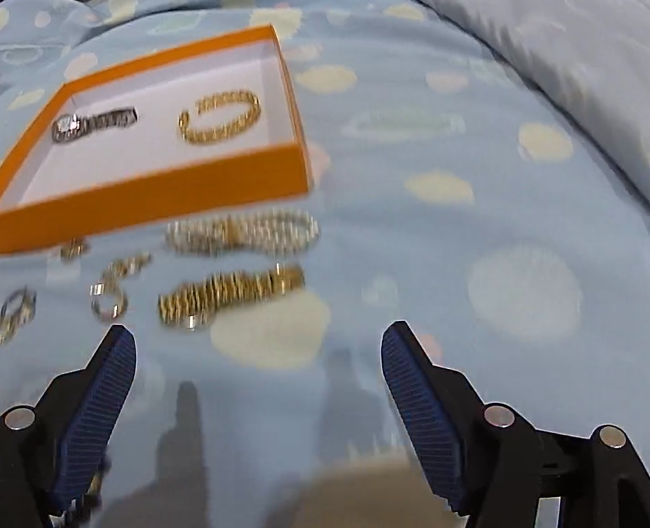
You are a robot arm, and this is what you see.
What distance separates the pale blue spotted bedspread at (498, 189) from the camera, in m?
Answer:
0.201 metres.
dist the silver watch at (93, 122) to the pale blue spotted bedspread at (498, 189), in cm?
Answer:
30.1 centimetres.
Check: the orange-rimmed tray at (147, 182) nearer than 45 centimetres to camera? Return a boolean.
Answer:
True
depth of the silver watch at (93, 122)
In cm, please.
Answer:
29.6 centimetres.
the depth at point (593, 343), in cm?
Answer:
14.2 centimetres.
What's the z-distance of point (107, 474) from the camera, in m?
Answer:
0.127 metres.
